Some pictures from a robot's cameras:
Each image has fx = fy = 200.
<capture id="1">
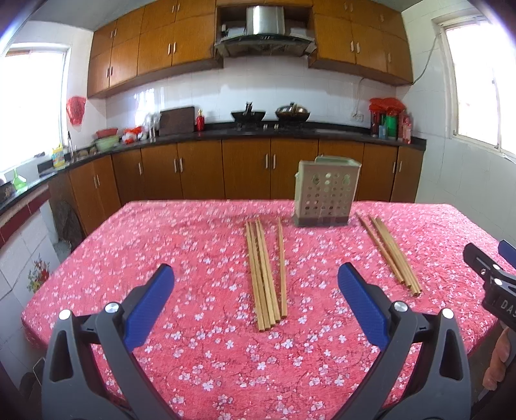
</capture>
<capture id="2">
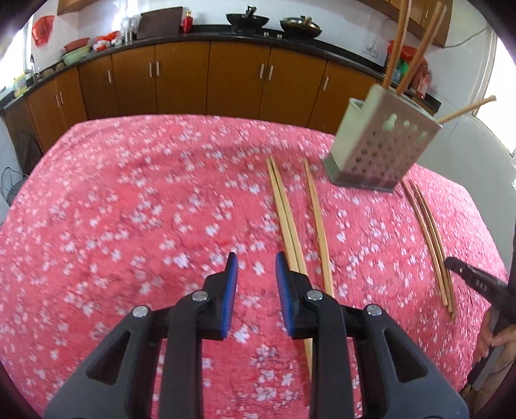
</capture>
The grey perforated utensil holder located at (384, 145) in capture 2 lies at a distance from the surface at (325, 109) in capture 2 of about 1.32 meters.
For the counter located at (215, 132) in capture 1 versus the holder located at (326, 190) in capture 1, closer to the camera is the holder.
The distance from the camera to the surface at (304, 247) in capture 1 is 0.36 meters.
